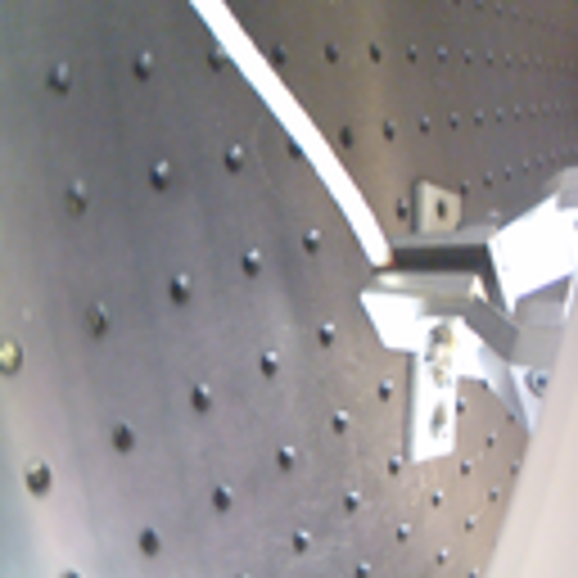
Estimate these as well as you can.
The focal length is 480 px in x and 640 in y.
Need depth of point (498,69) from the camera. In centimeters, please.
The camera is 24.8 centimeters from point (498,69).
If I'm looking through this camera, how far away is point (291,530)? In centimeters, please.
Estimated at 15.5 centimeters.
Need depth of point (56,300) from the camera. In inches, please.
The camera is 4.4 inches from point (56,300).
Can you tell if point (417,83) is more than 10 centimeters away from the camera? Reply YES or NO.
YES
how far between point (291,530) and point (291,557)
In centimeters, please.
About 0.8 centimeters.
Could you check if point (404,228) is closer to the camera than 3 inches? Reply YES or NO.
NO
